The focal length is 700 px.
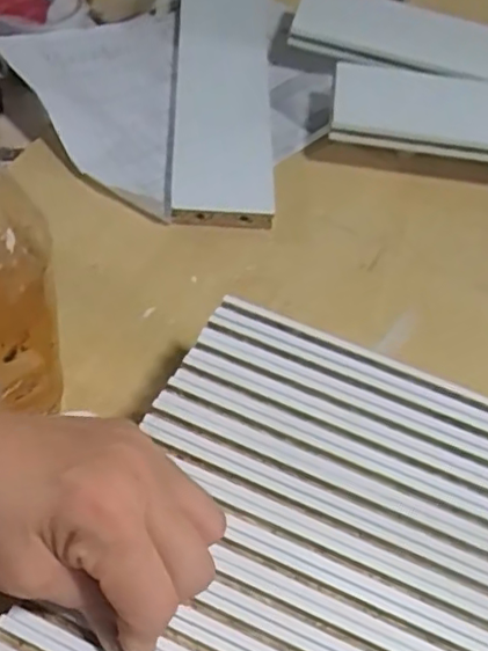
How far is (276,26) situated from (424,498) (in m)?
0.502

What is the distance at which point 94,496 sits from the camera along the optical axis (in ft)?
0.716

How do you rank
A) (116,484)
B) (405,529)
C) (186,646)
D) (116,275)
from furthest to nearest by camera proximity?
1. (116,275)
2. (405,529)
3. (186,646)
4. (116,484)

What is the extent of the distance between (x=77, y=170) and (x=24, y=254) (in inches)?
10.01

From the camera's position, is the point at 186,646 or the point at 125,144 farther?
the point at 125,144

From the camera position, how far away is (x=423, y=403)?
363 mm

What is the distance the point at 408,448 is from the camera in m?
0.346

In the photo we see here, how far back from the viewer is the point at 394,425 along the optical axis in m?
0.354

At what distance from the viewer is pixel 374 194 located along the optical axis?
56.7 cm

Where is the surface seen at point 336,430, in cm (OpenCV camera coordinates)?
(4.5, 5.3, 34.8)

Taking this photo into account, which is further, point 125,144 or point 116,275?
point 125,144

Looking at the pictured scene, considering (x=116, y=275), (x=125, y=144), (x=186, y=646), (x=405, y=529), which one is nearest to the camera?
(x=186, y=646)

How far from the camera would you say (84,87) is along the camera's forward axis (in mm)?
587

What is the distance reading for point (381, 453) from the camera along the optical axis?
34.3 centimetres

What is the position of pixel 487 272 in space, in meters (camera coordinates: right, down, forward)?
(0.174, -0.035, 0.534)

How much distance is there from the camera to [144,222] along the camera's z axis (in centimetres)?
51.4

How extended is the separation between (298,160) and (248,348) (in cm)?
25.5

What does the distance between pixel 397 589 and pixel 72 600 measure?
144 mm

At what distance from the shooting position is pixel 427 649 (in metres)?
0.289

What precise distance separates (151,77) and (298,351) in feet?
1.123

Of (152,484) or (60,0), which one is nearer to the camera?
(152,484)

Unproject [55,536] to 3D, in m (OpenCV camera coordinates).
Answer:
(-0.065, 0.073, 0.228)

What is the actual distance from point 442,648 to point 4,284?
0.245m
